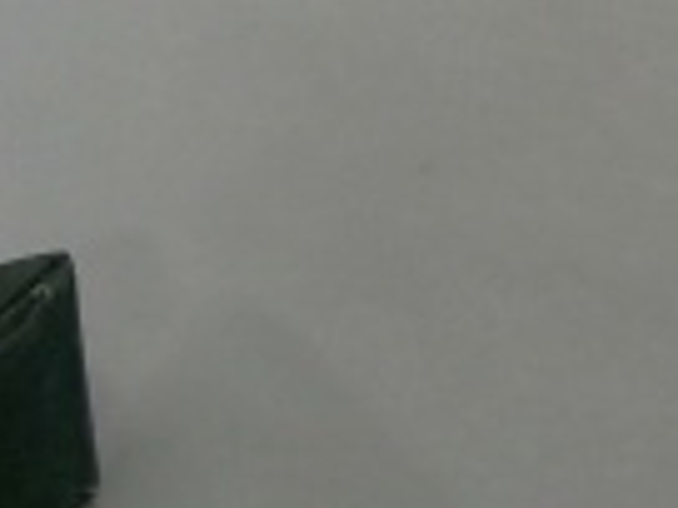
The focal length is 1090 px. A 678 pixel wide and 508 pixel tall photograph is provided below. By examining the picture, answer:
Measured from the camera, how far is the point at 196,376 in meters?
0.108

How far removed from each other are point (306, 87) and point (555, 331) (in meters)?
0.039

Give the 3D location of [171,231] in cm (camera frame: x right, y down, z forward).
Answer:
(-1.7, -0.2, 11.5)

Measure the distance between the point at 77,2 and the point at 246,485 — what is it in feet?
0.198

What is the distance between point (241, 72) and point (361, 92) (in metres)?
0.014

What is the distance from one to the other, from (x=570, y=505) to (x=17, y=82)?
76 millimetres

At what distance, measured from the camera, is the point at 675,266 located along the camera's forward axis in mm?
105

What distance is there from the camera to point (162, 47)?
12.4 cm

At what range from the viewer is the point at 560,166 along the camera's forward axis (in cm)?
11.1

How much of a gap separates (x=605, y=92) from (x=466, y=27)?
0.057ft

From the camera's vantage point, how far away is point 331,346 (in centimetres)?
10.6

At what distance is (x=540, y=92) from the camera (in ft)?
0.379

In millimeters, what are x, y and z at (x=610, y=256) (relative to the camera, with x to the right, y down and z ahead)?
(27, 0, 106)

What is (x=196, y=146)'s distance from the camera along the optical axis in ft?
0.389

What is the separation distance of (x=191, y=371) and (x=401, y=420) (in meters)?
0.021

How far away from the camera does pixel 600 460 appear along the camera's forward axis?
0.098 m

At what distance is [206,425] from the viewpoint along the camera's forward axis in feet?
0.348

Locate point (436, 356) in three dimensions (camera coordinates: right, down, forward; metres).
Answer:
(0.010, 0.010, 0.104)
